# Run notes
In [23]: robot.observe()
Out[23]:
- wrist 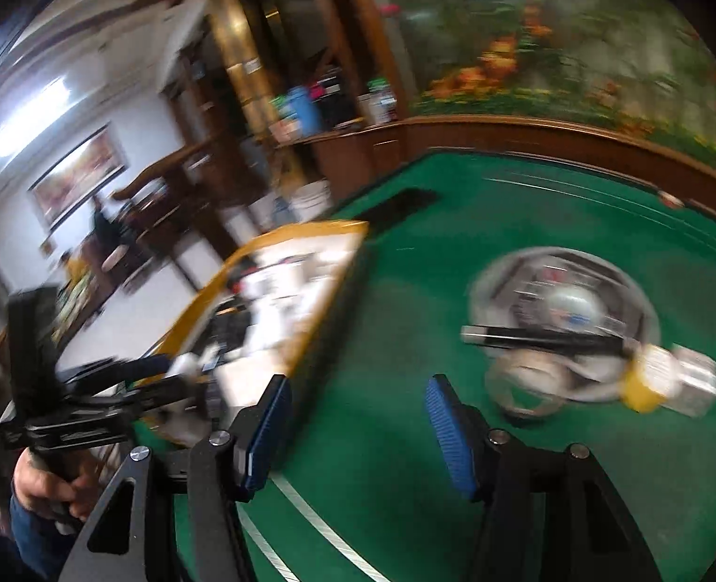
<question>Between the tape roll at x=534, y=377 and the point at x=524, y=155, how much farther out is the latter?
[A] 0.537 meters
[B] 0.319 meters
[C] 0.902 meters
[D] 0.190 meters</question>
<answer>[B] 0.319 meters</answer>
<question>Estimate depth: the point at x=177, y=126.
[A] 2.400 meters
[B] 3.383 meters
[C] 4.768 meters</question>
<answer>[B] 3.383 meters</answer>
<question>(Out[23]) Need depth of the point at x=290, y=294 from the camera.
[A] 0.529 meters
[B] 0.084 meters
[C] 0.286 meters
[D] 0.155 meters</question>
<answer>[C] 0.286 meters</answer>
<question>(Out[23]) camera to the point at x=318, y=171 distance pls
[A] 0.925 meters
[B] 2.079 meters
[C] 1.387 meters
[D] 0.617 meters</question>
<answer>[B] 2.079 meters</answer>
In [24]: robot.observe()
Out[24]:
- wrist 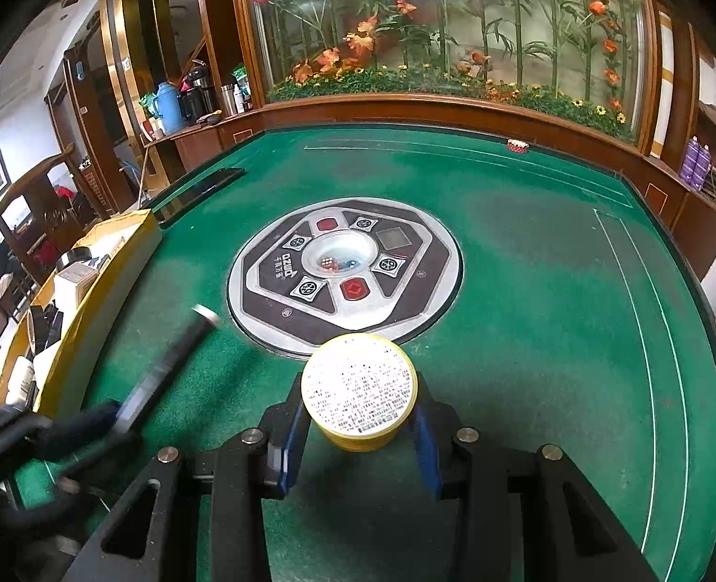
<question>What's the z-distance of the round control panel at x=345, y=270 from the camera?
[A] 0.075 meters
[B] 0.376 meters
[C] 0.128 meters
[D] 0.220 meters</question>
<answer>[D] 0.220 meters</answer>
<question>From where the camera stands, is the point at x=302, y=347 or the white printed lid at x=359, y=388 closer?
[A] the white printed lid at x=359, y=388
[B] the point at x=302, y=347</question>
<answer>[A] the white printed lid at x=359, y=388</answer>
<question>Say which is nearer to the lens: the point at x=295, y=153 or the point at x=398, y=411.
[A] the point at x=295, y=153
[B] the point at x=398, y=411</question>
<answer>[B] the point at x=398, y=411</answer>
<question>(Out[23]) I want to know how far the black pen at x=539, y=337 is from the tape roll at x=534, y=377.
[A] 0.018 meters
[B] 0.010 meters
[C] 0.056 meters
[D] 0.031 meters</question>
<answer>[D] 0.031 meters</answer>
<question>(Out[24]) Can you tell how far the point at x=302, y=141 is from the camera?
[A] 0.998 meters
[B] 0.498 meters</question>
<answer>[B] 0.498 meters</answer>
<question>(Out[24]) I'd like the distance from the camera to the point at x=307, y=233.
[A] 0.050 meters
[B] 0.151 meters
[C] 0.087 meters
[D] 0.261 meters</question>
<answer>[D] 0.261 meters</answer>
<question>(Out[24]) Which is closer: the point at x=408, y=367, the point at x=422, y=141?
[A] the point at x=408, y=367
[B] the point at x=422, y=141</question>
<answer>[A] the point at x=408, y=367</answer>
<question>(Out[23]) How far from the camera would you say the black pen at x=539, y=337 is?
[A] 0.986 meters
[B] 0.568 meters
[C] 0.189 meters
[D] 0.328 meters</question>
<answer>[C] 0.189 meters</answer>
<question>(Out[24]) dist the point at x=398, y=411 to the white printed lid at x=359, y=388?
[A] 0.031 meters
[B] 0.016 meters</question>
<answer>[B] 0.016 meters</answer>
